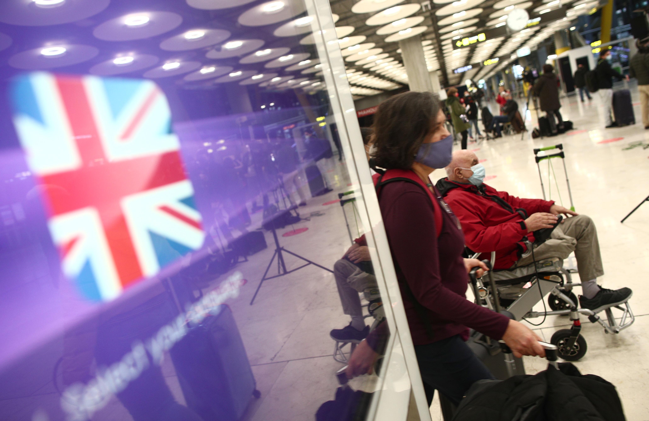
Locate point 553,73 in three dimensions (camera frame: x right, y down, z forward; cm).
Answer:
(577, -343, 1062)

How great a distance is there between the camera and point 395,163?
1.49m

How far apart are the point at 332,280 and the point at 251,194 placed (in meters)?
0.44

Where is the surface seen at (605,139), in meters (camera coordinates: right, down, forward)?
(5.77, -1.45, 8.67)

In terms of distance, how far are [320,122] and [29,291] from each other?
1.00 metres

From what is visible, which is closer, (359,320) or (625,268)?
(359,320)

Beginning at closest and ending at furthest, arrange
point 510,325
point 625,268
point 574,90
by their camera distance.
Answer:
point 510,325 → point 625,268 → point 574,90

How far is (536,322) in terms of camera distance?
9.96ft

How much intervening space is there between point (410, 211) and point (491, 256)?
1.40 m

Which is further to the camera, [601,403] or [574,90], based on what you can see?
[574,90]

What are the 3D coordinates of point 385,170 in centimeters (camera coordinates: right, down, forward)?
(22, -14, 153)

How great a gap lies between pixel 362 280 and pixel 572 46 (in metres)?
32.4

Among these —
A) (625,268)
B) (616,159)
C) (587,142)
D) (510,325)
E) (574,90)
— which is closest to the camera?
(510,325)

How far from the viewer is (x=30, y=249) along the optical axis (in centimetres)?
32

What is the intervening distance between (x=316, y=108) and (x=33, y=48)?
0.88 metres

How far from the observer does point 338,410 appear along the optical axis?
0.97 meters

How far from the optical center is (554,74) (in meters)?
11.2

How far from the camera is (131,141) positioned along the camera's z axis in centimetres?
45

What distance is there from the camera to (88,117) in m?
0.41

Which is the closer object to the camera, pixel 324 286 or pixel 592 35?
pixel 324 286

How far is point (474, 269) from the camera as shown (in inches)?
76.6

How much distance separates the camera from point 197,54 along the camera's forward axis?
2.22 ft

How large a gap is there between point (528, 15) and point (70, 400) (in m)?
18.7
